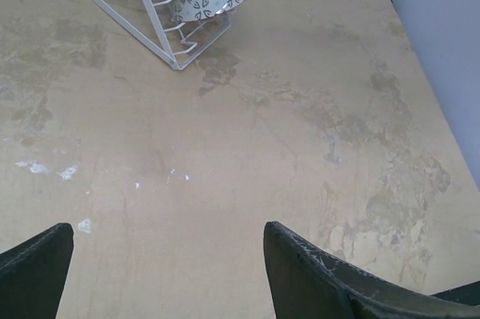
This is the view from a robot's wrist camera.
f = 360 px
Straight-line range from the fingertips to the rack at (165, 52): 17.2 inches.
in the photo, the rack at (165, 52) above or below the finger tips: Above.
